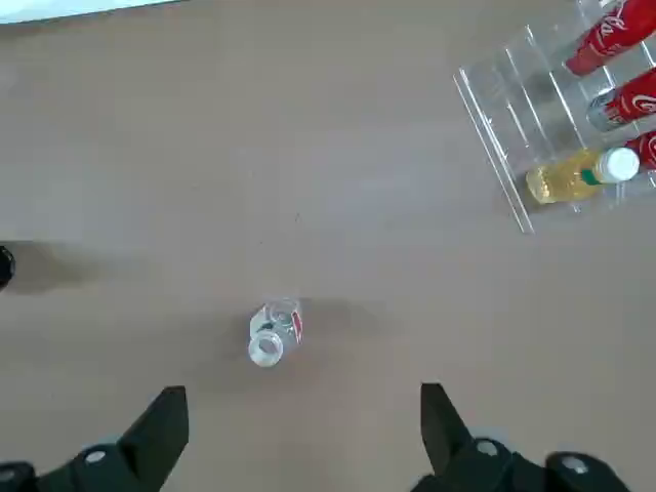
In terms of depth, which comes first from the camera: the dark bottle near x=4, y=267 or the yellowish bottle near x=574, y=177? Going with the yellowish bottle.
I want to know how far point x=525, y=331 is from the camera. 664 mm, roughly.
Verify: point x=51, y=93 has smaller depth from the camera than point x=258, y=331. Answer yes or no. no
